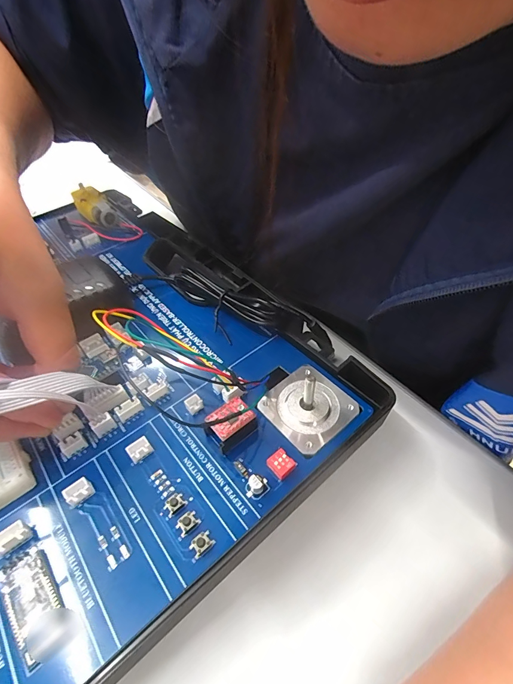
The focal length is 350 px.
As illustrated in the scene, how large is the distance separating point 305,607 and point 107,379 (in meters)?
0.15

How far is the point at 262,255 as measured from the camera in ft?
0.81

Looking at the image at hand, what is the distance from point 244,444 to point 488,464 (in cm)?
14.1

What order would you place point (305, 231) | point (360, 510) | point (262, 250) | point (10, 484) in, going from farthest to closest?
point (262, 250) > point (305, 231) > point (360, 510) > point (10, 484)

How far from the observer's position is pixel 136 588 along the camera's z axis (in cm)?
13.5

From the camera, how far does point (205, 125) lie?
19.0 centimetres

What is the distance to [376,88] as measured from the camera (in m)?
0.14

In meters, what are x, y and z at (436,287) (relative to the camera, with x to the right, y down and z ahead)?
(0.081, -0.024, 0.156)

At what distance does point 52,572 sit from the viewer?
0.453ft

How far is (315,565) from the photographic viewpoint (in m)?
0.17

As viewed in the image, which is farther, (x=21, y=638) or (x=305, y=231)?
(x=305, y=231)

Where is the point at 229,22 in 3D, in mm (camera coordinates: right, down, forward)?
(-12, -145, 158)

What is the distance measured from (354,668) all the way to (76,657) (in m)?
0.11

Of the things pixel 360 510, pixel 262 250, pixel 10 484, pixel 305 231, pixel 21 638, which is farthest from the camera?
pixel 262 250

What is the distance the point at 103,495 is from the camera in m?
0.16

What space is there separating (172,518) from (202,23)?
228mm

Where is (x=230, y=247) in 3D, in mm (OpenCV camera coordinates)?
(-19, -70, 257)

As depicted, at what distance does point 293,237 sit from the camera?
220 mm

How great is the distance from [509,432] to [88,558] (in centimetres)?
20.7

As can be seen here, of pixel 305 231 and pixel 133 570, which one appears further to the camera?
pixel 305 231

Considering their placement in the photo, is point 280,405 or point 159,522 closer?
point 159,522

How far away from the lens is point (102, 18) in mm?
201

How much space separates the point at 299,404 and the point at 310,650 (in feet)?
0.34
